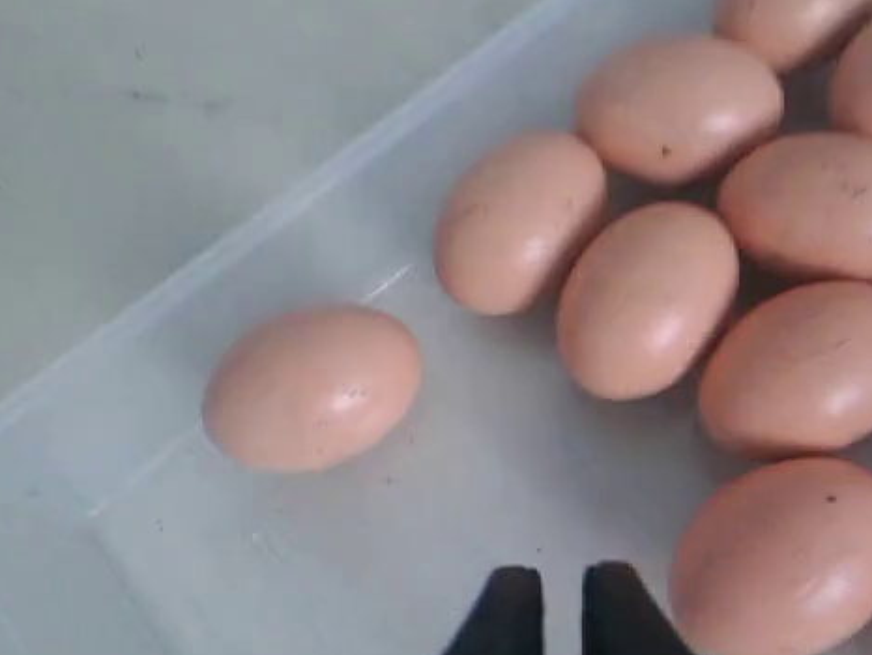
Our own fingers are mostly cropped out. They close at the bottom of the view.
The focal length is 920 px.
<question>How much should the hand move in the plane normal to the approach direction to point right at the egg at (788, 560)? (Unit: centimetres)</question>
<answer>5.1 cm right, 3.3 cm down.</answer>
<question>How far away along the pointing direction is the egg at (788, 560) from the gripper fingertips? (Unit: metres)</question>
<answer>0.072 m.</answer>
